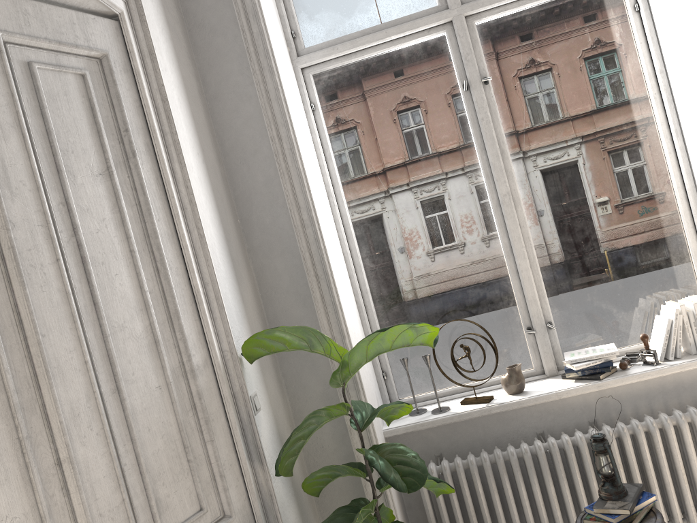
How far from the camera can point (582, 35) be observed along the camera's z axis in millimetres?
3045

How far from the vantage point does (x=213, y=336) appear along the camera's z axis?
213 centimetres

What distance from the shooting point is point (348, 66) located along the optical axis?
3.21 metres

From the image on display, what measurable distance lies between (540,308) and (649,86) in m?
1.22

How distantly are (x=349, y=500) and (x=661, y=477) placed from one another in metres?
1.43

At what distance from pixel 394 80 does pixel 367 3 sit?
17.0 inches

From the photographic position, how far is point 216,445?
79.8 inches

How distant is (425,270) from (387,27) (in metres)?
1.28

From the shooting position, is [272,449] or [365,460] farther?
[272,449]

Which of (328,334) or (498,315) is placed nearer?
(328,334)

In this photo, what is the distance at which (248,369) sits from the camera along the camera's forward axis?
2.41 meters

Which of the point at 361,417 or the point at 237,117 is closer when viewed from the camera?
the point at 361,417

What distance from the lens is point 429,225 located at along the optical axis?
319 centimetres

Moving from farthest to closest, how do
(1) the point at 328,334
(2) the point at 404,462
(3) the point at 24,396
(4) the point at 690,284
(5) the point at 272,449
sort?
(4) the point at 690,284 → (1) the point at 328,334 → (5) the point at 272,449 → (2) the point at 404,462 → (3) the point at 24,396

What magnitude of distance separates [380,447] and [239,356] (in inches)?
25.2

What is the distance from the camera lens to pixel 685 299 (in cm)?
294

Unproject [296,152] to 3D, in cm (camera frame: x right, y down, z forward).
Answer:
(-24, -52, 274)

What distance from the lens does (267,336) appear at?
2.25 m

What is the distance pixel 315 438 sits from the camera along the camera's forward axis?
2.81 m

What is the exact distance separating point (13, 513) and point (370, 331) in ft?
6.54

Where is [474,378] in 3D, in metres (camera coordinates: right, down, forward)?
(0.67, 0.59, 3.20)

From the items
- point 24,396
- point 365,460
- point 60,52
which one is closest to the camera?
point 24,396

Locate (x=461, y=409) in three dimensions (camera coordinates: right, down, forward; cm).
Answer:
(55, 70, 296)
